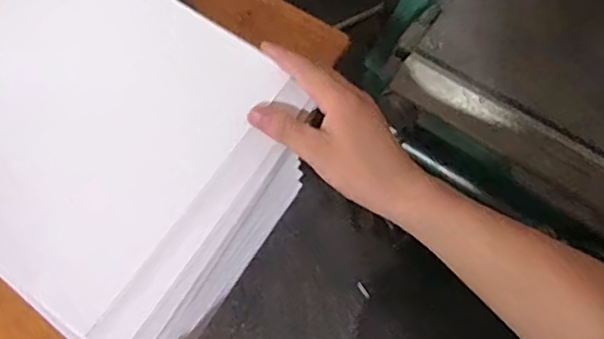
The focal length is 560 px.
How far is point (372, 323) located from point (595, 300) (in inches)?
45.17

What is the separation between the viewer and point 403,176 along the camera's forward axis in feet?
1.389

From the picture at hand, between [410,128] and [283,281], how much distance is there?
671mm

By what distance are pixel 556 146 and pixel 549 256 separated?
0.310 meters

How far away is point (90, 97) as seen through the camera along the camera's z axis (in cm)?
45.4

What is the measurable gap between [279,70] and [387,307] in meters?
1.166

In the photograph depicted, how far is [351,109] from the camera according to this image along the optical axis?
0.436 meters

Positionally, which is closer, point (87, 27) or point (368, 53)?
point (87, 27)

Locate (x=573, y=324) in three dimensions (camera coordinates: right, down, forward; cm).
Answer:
(16.8, 9.7, 40.3)

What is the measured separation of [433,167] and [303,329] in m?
0.738

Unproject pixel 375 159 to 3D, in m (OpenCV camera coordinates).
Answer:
(0.051, -0.009, 0.421)

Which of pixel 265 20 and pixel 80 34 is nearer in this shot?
pixel 80 34

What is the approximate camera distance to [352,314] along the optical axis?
4.936ft

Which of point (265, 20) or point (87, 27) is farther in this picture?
point (265, 20)

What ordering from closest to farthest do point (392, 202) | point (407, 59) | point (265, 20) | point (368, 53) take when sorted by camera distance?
point (392, 202), point (407, 59), point (265, 20), point (368, 53)

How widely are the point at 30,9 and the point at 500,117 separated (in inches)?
21.01

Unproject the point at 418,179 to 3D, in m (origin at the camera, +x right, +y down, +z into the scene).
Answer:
(0.082, 0.006, 0.430)

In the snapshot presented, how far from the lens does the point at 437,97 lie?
714 mm

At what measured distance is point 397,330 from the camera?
1509 mm

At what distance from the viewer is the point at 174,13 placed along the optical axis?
1.540ft

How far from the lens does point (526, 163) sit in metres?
0.709

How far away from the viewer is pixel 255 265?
4.812 feet

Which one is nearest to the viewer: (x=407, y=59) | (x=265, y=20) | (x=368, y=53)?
(x=407, y=59)
